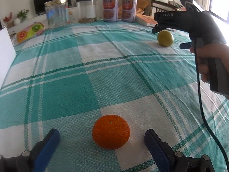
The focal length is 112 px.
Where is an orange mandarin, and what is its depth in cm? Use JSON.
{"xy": [111, 132], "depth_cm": 9.0}
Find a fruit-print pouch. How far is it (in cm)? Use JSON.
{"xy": [30, 31], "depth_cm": 29.6}
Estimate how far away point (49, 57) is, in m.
0.212
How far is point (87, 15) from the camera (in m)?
0.354
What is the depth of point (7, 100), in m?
0.141
